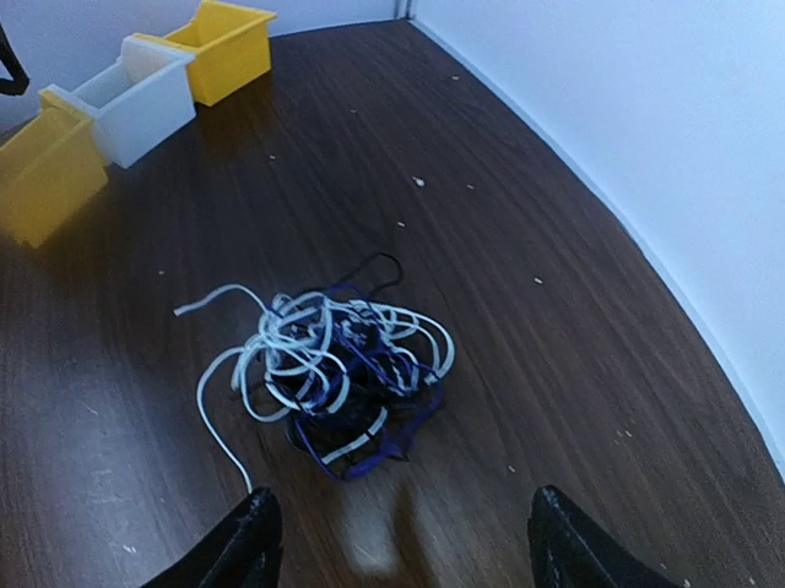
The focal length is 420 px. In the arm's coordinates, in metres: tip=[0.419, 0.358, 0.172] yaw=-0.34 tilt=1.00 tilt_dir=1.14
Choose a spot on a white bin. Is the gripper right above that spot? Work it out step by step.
White bin: at (137, 101)
Spot straight below the gripper: (371, 525)
Gap right in the image ≈ -0.233 m
Gap up in the image ≈ 0.317 m
Image right, in the arm's axes = (cos(yaw), sin(yaw)) = (cos(-0.34), sin(-0.34)) = (0.943, -0.333)
Image up, in the arm's axes = (-sin(yaw), cos(yaw)) = (0.333, 0.943)
Move = gap right * image right + gap up * image up = -0.233 * (0.943, -0.333) + 0.317 * (0.333, 0.943) = (-0.114, 0.377) m
Target = tip + move = (0.419, 0.358) + (-0.114, 0.377) = (0.305, 0.735) m
Distance to move = sqrt((-0.114)^2 + 0.377^2) = 0.394 m
Lined up (within 0.02 m)? 0.394 >= 0.02, so no
